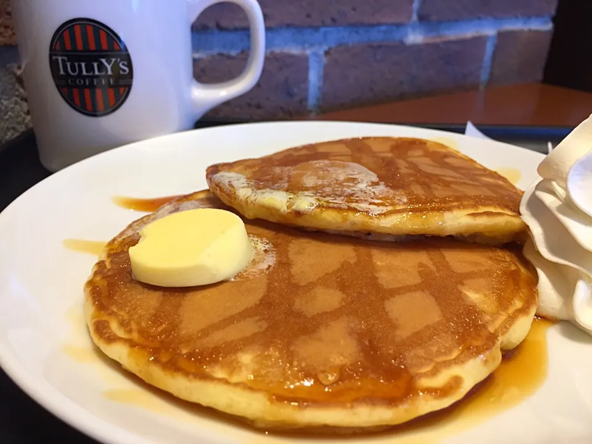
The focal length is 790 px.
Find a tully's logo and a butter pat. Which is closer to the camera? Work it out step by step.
Tully's logo: pixel (90, 66), depth ≈ 29.9 cm
Butter pat: pixel (192, 249), depth ≈ 22.7 cm
Comparison: 22.7 < 29.9
Answer: butter pat
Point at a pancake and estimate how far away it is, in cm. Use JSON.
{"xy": [316, 324], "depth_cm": 21.6}
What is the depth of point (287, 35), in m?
0.406
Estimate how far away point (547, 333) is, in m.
0.235
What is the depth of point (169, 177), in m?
0.301
